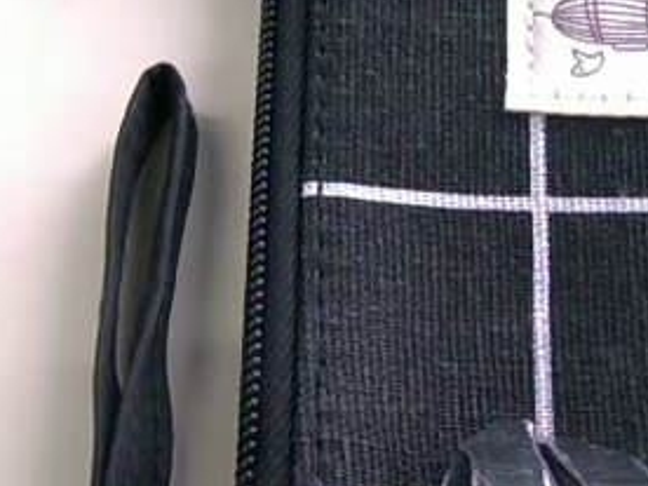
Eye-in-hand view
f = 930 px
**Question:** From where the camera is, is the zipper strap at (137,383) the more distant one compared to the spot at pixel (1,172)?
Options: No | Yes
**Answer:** No

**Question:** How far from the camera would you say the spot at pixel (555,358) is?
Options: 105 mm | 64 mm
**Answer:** 105 mm

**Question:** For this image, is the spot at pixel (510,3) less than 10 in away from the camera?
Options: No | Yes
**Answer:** Yes

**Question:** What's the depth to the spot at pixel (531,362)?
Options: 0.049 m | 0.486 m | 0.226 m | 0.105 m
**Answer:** 0.105 m

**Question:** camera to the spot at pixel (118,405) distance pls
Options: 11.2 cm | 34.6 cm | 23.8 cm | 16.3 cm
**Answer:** 11.2 cm

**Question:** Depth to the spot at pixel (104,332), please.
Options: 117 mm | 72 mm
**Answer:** 117 mm

